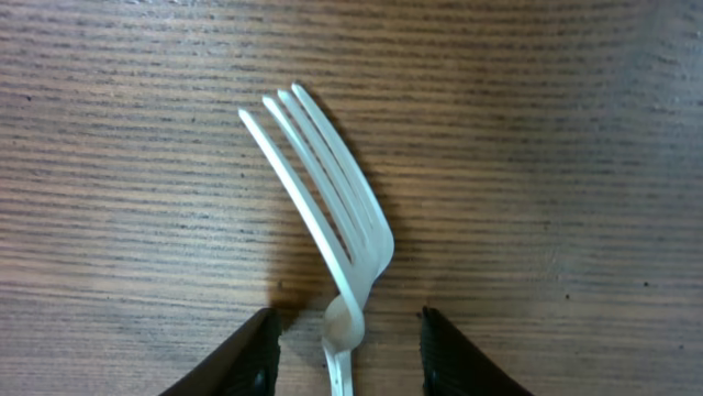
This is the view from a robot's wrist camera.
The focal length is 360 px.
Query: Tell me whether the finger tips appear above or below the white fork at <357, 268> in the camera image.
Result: Below
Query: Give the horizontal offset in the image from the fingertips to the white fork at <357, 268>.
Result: 0.2 cm to the right
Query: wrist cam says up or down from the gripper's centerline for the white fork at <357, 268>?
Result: Up
